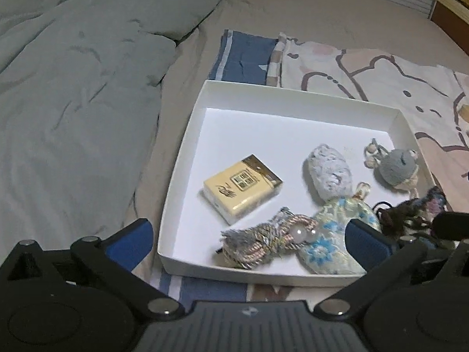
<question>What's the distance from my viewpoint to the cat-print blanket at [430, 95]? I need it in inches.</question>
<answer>21.4</answer>
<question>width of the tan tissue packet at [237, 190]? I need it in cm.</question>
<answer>7.6</answer>
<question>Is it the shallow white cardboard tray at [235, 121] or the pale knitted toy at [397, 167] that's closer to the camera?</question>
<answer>pale knitted toy</answer>
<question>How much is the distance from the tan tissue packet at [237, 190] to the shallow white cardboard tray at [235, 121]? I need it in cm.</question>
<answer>14.4</answer>
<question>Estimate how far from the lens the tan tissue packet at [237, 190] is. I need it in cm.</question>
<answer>31.3</answer>
